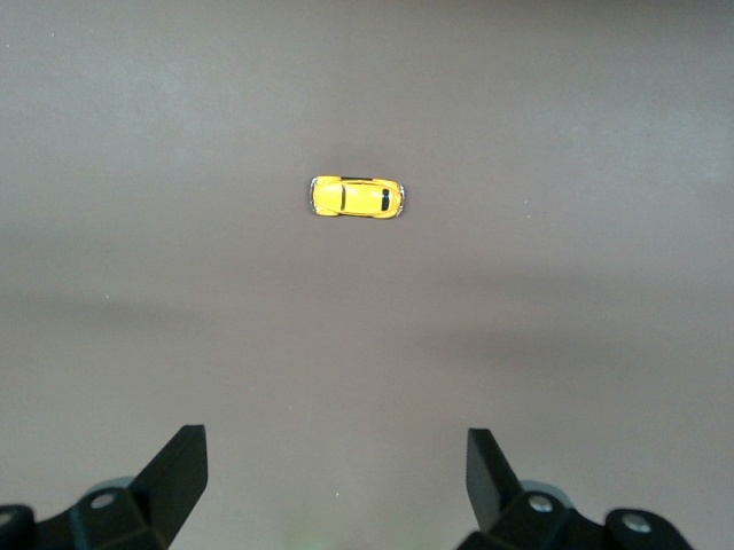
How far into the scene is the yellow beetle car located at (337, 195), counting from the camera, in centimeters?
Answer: Approx. 51.1 centimeters
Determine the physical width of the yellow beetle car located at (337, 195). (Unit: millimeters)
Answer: Approx. 44 millimeters
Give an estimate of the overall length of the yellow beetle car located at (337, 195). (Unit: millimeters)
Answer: Approx. 111 millimeters
